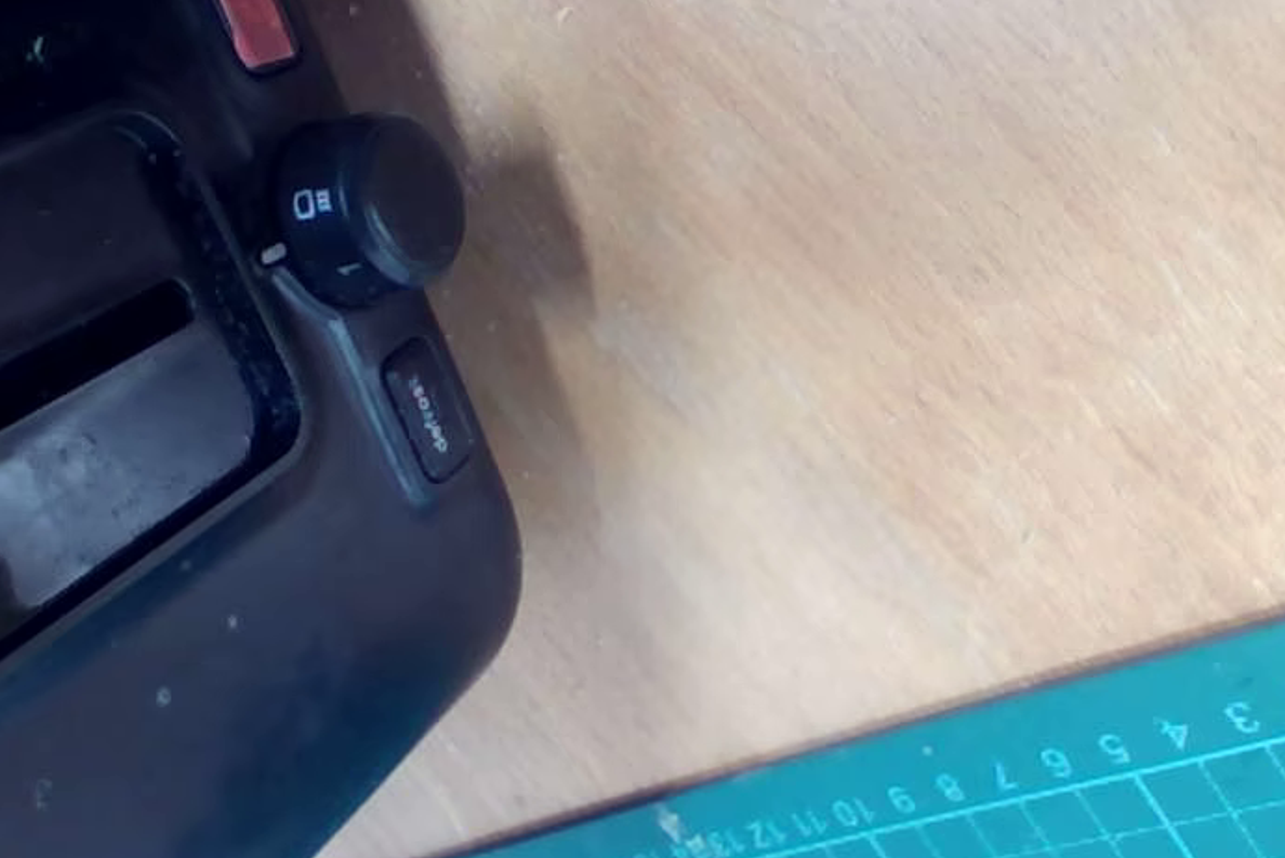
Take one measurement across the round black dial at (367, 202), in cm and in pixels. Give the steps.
Real size: about 3.6 cm
Opposite edges: (351, 116), (385, 297)
Size in the image = sqrt((385 - 351)^2 + (297 - 116)^2) = 184 px
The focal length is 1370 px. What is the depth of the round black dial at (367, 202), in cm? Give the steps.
Depth = focal length * real size / size in the image = 1370 * 3.6 / 184 = 26.8 cm
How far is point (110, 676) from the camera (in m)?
0.23
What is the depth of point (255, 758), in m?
0.26
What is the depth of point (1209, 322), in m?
0.26
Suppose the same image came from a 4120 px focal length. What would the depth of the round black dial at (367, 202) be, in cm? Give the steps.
Depth = focal length * real size / size in the image = 4120 * 3.6 / 184 = 80.6 cm
